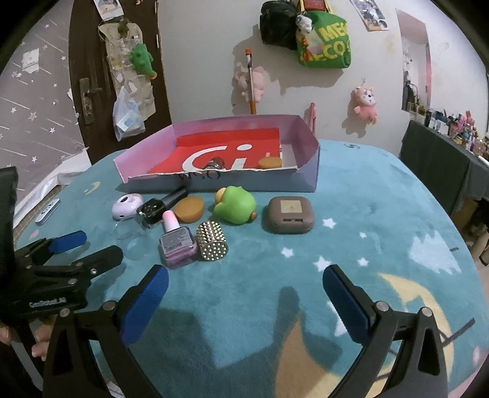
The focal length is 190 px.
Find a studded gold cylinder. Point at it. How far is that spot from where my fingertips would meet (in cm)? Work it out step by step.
Where the fingertips would meet: pixel (246, 264), depth ≈ 12.9 cm
Studded gold cylinder: pixel (213, 245), depth ≈ 15.9 cm
Forward = object depth - fingertip depth = 15.9 - 12.9 = 3.0 cm
Right of the fingertips ≈ -2.9 cm
Down from the fingertips ≈ -0.8 cm
Total distance = √(forward² + right² + down²) = √(3.0² + (-2.9)² + (-0.8)²) = 4.2 cm
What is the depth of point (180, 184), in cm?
25.3
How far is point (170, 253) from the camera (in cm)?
15.5
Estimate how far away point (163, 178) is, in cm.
24.6
